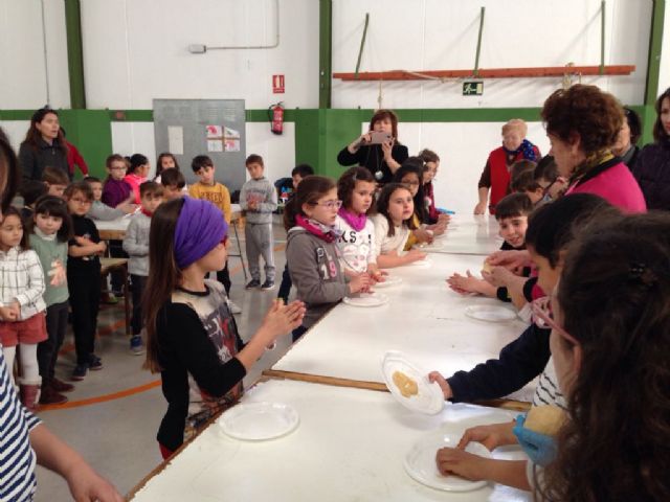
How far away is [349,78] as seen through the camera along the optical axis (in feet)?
29.3

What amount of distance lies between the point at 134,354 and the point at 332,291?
7.25 ft

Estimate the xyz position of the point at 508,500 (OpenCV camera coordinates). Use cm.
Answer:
(35, 50, 113)

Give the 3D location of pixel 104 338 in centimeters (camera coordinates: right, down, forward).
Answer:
(-181, 69, 445)

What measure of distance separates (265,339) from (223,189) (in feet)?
13.4

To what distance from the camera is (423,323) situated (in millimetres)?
2262

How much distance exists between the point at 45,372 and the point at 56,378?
348 millimetres

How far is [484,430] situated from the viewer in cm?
132

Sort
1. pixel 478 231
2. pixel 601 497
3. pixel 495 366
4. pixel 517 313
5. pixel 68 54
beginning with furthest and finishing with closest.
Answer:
1. pixel 68 54
2. pixel 478 231
3. pixel 517 313
4. pixel 495 366
5. pixel 601 497

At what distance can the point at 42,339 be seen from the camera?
122 inches

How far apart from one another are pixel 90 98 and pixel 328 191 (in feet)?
29.6

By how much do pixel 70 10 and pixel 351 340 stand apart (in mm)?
9974

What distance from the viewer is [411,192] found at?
402cm

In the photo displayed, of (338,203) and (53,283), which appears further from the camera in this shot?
(53,283)

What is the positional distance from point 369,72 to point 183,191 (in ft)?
14.7

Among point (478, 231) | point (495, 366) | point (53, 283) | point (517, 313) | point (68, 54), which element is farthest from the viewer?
point (68, 54)

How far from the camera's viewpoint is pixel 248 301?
547 cm

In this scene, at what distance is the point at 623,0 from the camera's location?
7.77 metres

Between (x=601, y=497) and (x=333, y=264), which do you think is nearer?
(x=601, y=497)

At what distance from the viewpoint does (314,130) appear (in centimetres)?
908

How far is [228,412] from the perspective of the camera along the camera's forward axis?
1452 millimetres

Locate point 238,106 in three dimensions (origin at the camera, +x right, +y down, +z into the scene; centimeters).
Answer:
(-164, -245, 958)

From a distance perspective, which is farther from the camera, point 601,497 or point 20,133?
point 20,133
